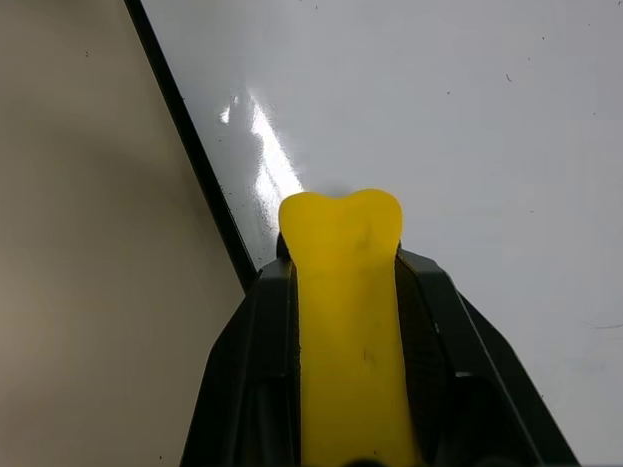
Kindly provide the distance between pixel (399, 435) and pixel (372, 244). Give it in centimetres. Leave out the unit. 4.1
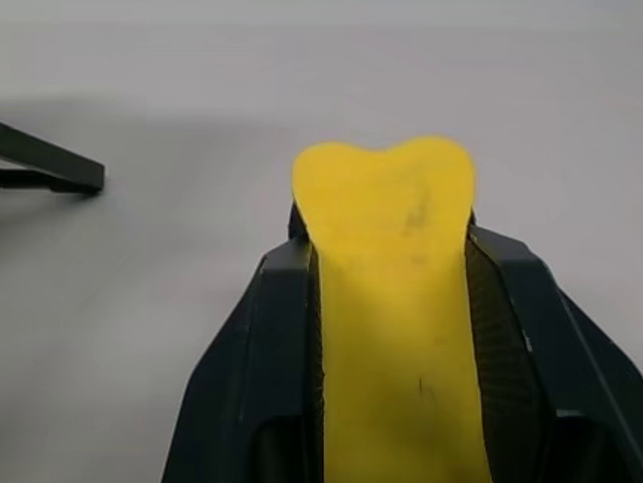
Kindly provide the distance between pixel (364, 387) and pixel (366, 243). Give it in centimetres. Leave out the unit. 2.3
